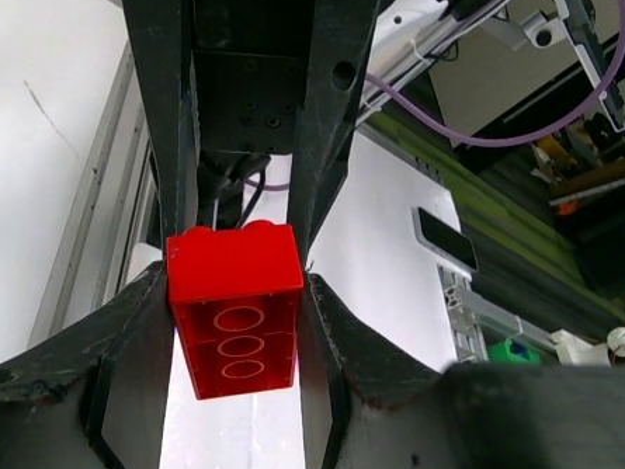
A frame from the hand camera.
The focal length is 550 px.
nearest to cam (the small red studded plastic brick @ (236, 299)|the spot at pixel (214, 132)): the small red studded plastic brick @ (236, 299)
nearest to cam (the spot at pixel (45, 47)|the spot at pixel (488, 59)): the spot at pixel (45, 47)
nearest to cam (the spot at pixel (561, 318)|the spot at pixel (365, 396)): the spot at pixel (365, 396)
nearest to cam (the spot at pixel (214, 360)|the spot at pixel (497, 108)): the spot at pixel (214, 360)
